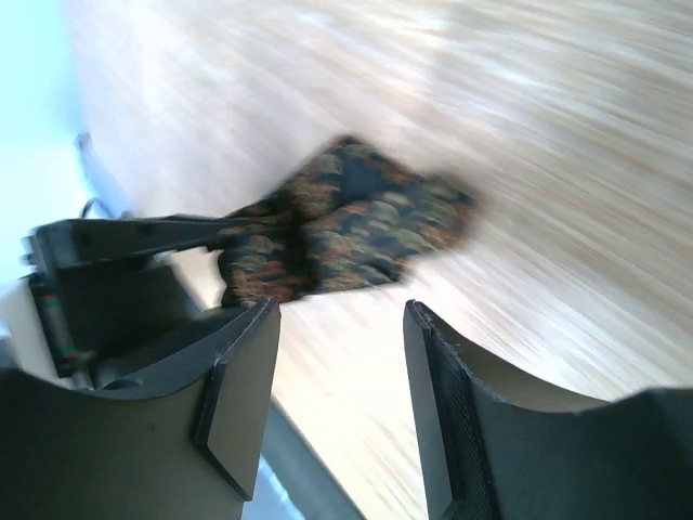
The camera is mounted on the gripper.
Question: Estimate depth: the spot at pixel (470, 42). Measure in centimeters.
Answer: 15.5

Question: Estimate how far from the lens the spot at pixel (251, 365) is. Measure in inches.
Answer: 4.1

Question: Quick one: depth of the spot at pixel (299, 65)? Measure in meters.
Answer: 0.228

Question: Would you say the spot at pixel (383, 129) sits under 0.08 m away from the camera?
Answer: no

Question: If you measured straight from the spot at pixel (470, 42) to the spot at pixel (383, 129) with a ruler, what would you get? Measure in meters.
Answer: 0.055

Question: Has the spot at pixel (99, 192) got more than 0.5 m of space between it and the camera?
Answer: yes

